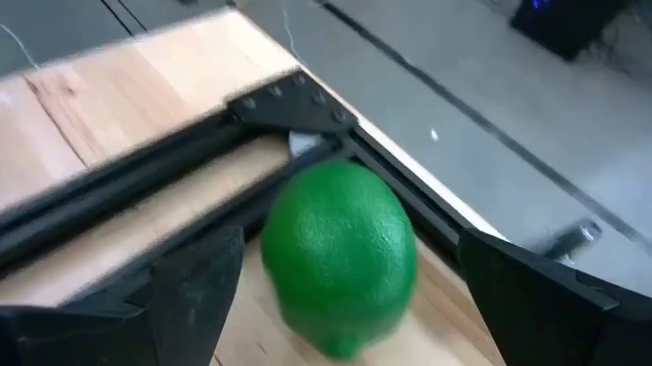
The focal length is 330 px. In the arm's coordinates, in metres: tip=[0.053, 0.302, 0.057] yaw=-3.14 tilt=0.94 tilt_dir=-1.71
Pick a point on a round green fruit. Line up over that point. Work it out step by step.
Round green fruit: pixel (341, 258)
Where the gripper would land: (347, 259)
Offset right in the picture ≈ -0.003 m
Offset up in the picture ≈ 0.000 m
Picture right, in the arm's axes = (cos(yaw), sin(yaw)) = (cos(-3.14), sin(-3.14)) = (-1.000, -0.002)
Picture up, in the arm's axes = (-sin(yaw), cos(yaw)) = (0.002, -1.000)
Move = offset right * picture right + offset up * picture up = -0.003 * (-1.000, -0.002) + 0.000 * (0.002, -1.000) = (0.003, 0.000) m
New position = tip + move = (0.053, 0.302) + (0.003, 0.000) = (0.056, 0.302) m
Distance to move = sqrt(0.003^2 + 0.000^2) = 0.003 m
Lined up already (within 0.02 m)? 0.003 < 0.02, so yes
